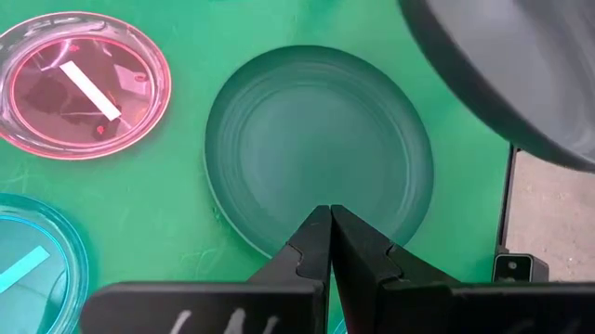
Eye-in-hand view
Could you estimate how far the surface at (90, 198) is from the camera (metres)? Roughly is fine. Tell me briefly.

Roughly 0.28m from the viewpoint.

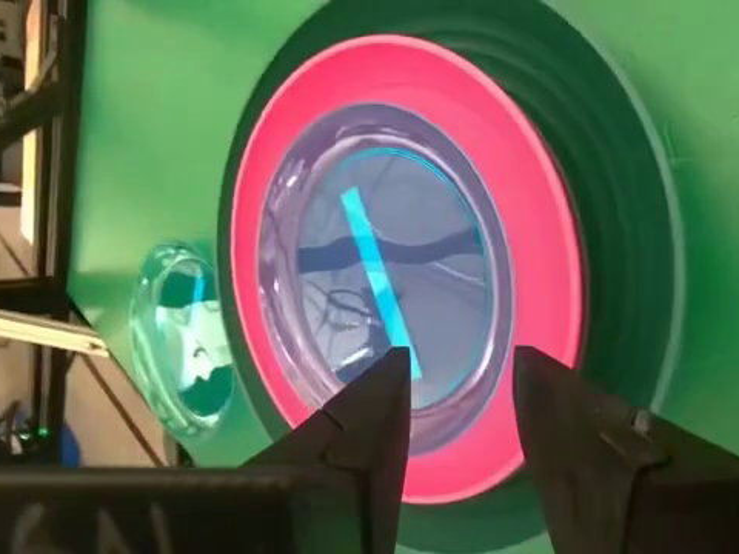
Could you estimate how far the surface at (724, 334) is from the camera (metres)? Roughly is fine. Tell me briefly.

Roughly 0.16m from the viewpoint.

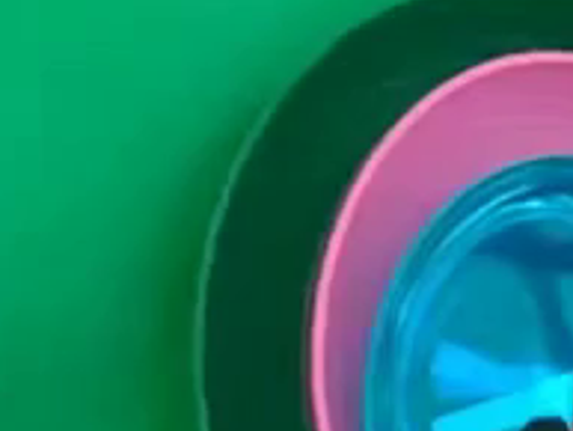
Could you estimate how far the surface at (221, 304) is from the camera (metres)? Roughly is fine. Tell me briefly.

Roughly 0.29m from the viewpoint.

